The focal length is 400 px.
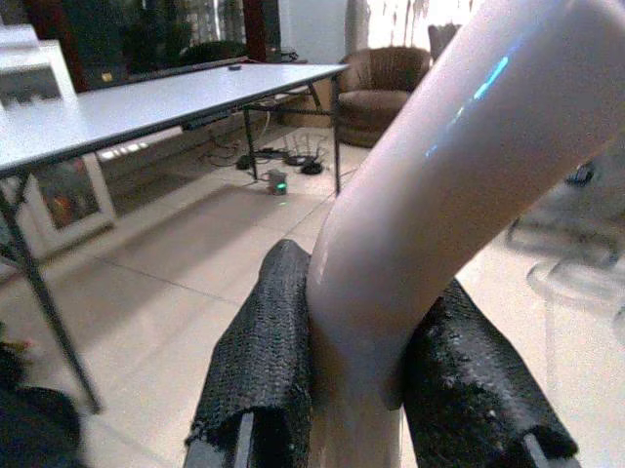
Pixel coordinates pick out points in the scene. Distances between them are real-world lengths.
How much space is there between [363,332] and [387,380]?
0.042 ft

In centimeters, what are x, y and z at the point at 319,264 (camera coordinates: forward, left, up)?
(6.9, -0.1, -0.6)

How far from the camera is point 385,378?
7.1 centimetres

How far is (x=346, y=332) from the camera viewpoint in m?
0.067

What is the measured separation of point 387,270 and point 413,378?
21 millimetres

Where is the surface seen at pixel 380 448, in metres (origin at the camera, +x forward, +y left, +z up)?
(0.084, -0.014, -0.046)

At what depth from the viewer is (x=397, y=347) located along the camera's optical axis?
67 mm

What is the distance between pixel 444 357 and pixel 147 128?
103.2 centimetres

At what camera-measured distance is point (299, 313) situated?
68mm

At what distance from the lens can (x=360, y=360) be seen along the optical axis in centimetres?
6.9

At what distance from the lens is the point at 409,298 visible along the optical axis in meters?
0.062

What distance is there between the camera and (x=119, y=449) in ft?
3.050

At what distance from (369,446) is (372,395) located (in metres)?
0.016

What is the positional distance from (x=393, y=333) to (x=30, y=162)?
92.9cm

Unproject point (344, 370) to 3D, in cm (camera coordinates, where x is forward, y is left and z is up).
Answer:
(7.1, -0.6, -2.5)

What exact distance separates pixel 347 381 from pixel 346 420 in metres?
0.012

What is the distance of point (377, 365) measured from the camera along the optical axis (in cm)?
6.9

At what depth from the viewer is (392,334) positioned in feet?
0.214
